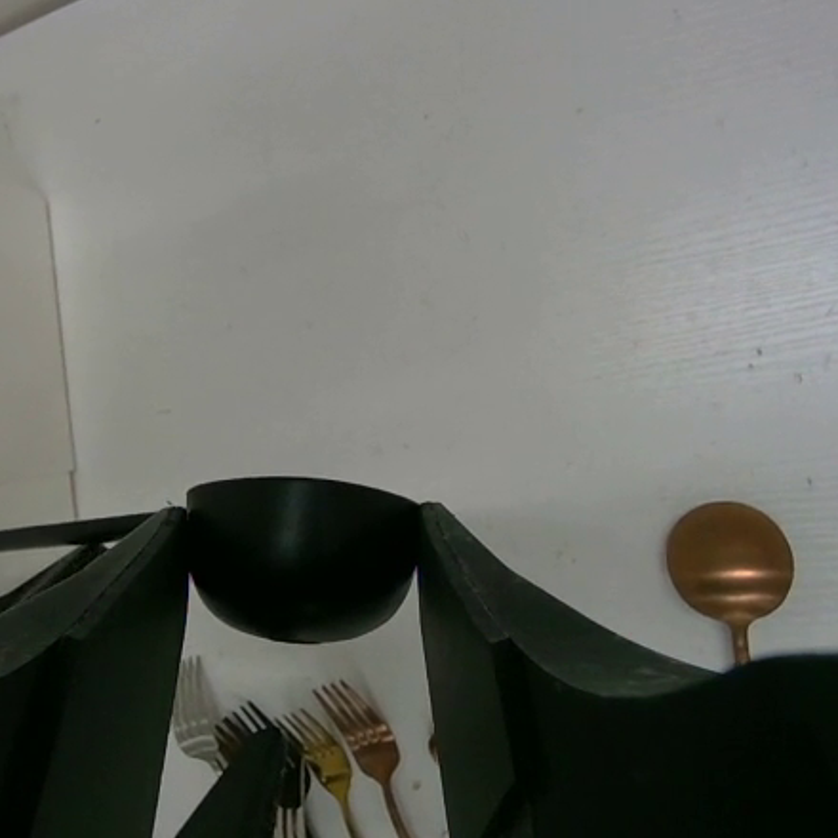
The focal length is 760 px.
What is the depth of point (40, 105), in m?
0.49
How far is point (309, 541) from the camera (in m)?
0.13
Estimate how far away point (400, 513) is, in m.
0.14
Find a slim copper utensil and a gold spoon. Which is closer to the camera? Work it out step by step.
Slim copper utensil: pixel (362, 728), depth: about 39.8 cm
Gold spoon: pixel (728, 551), depth: about 32.1 cm
Comparison: 32.1 < 39.8
Closer: gold spoon
